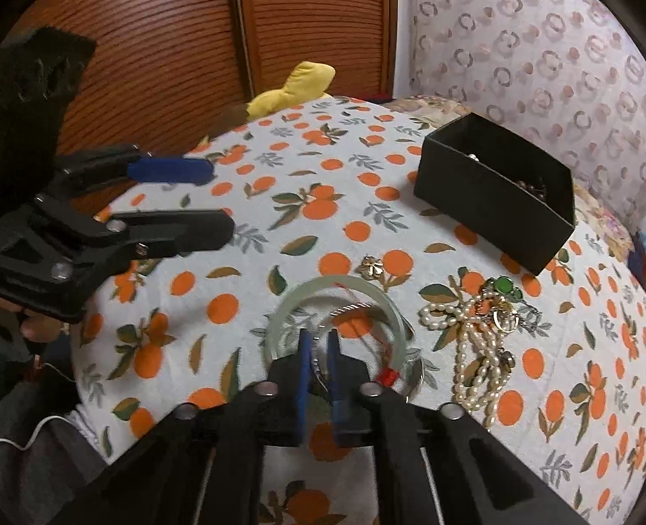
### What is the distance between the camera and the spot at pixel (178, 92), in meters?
0.550 metres

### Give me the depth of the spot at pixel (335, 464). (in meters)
0.099 metres

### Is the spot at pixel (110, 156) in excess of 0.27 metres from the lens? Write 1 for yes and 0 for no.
0

